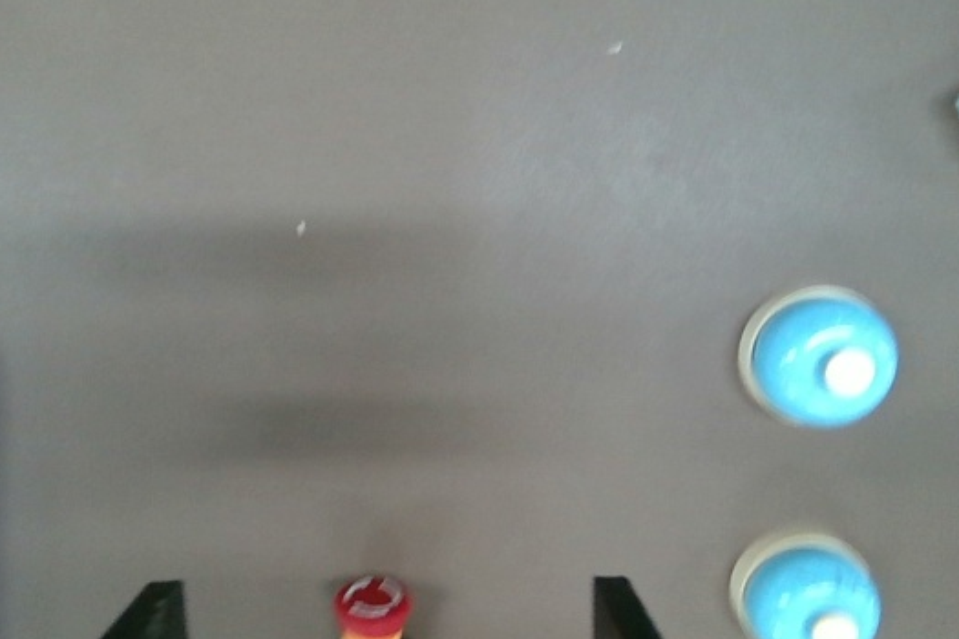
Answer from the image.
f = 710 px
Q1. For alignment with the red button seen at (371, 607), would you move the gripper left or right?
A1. left

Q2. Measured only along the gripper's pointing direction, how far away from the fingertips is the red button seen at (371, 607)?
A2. 172 millimetres

